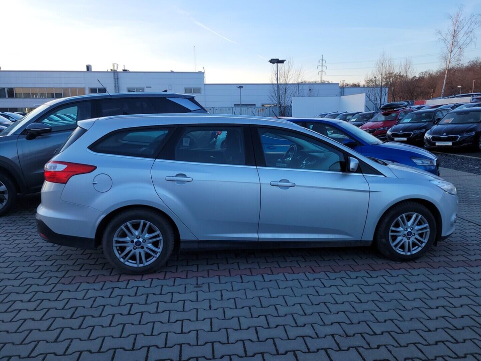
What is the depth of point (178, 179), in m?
3.164
